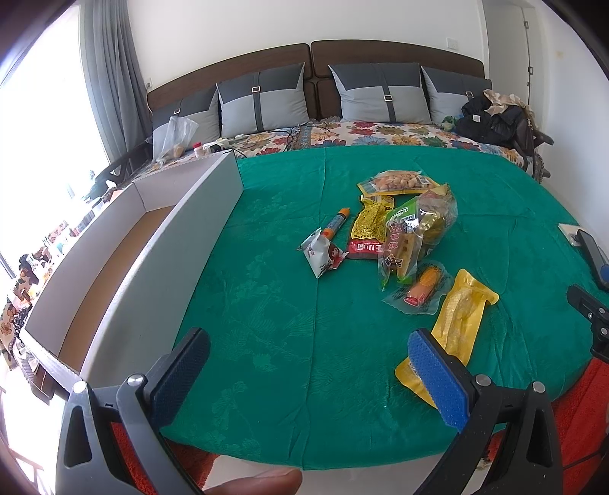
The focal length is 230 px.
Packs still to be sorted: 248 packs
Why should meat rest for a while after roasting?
Resting lets the juices settle back into the meat so fewer run out when it is cut.

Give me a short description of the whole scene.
A table with a green cover stands in a bright room, with several packaged items grouped on it and a long white box at the left. Behind it is a long seat with a floral cover and grey cushions against a dark brown back. Dark gripper parts show along the bottom of the view.

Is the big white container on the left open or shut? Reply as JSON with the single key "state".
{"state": "open"}

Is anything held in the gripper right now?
No, the gripper isn't holding anything.

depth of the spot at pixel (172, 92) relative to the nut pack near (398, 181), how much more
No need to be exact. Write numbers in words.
seventy-nine centimetres

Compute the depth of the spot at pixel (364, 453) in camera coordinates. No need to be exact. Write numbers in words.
fourteen centimetres

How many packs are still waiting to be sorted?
There are 248 packs still to be sorted.

